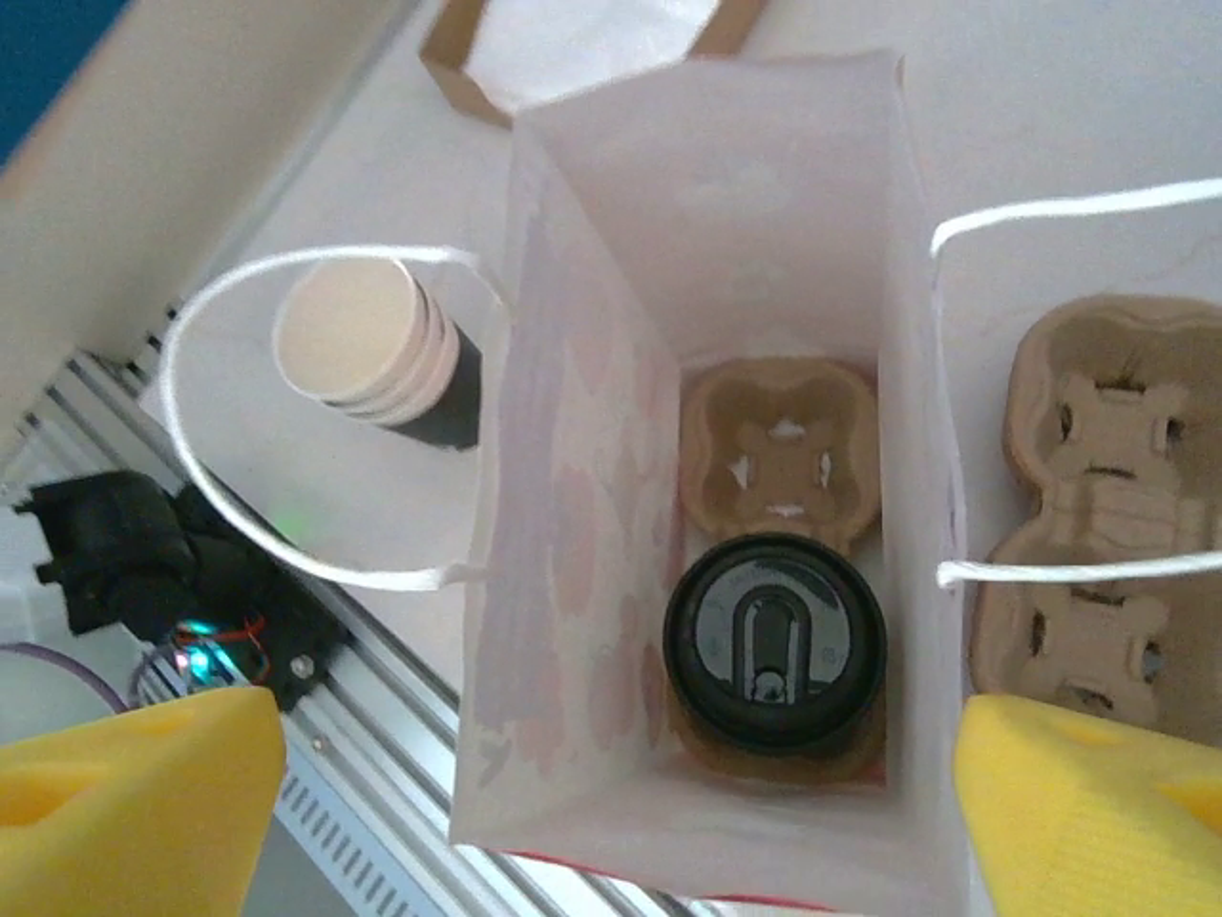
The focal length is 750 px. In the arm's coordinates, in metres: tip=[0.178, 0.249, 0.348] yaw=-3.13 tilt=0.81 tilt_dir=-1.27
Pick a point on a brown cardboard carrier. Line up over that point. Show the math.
Brown cardboard carrier: pixel (1108, 526)
Going straight down, the gripper lands at: (773, 702)
Error right in the image ≈ 0.142 m
Error up in the image ≈ 0.072 m
Image right, in the arm's axes = (cos(yaw), sin(yaw)) = (cos(-3.13), sin(-3.13)) = (-1.000, -0.012)
Image up, in the arm's axes = (-sin(yaw), cos(yaw)) = (0.012, -1.000)
Move = error right × image right + error up × image up = 0.142 × (-1.000, -0.012) + 0.072 × (0.012, -1.000) = (-0.141, -0.074) m
Goal = tip + move = (0.178, 0.249) + (-0.141, -0.074) = (0.037, 0.175) m
Length of the move = √((-0.141)² + (-0.074)²) = 0.159 m
Already lined up (within 0.02 m)? 0.159 ≥ 0.02, so no
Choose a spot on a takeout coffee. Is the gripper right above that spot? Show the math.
Takeout coffee: pixel (774, 640)
Going straight down, the gripper lands at: (773, 702)
Error right in the image ≈ 0.001 m
Error up in the image ≈ 0.023 m
Image right, in the arm's axes = (cos(yaw), sin(yaw)) = (cos(-3.13), sin(-3.13)) = (-1.000, -0.012)
Image up, in the arm's axes = (-sin(yaw), cos(yaw)) = (0.012, -1.000)
Move = error right × image right + error up × image up = 0.001 × (-1.000, -0.012) + 0.023 × (0.012, -1.000) = (-0.001, -0.023) m
Goal = tip + move = (0.178, 0.249) + (-0.001, -0.023) = (0.177, 0.226) m
Length of the move = √((-0.001)² + (-0.023)²) = 0.023 m
Lined up (within 0.02 m)? 0.023 ≥ 0.02, so no
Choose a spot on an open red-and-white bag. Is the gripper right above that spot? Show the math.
Open red-and-white bag: pixel (573, 459)
Going straight down, the gripper lands at: (773, 702)
Error right in the image ≈ -0.061 m
Error up in the image ≈ 0.084 m
Image right, in the arm's axes = (cos(yaw), sin(yaw)) = (cos(-3.13), sin(-3.13)) = (-1.000, -0.012)
Image up, in the arm's axes = (-sin(yaw), cos(yaw)) = (0.012, -1.000)
Move = error right × image right + error up × image up = -0.061 × (-1.000, -0.012) + 0.084 × (0.012, -1.000) = (0.062, -0.083) m
Goal = tip + move = (0.178, 0.249) + (0.062, -0.083) = (0.240, 0.166) m
Length of the move = √(0.062² + (-0.083)²) = 0.104 m
Lined up (within 0.02 m)? 0.104 ≥ 0.02, so no
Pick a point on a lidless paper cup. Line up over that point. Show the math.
Lidless paper cup: pixel (367, 352)
Going straight down, the gripper lands at: (773, 702)
Error right in the image ≈ -0.192 m
Error up in the image ≈ 0.166 m
Image right, in the arm's axes = (cos(yaw), sin(yaw)) = (cos(-3.13), sin(-3.13)) = (-1.000, -0.012)
Image up, in the arm's axes = (-sin(yaw), cos(yaw)) = (0.012, -1.000)
Move = error right × image right + error up × image up = -0.192 × (-1.000, -0.012) + 0.166 × (0.012, -1.000) = (0.194, -0.164) m
Goal = tip + move = (0.178, 0.249) + (0.194, -0.164) = (0.372, 0.085) m
Length of the move = √(0.194² + (-0.164)²) = 0.254 m
Already lined up (within 0.02 m)? 0.254 ≥ 0.02, so no
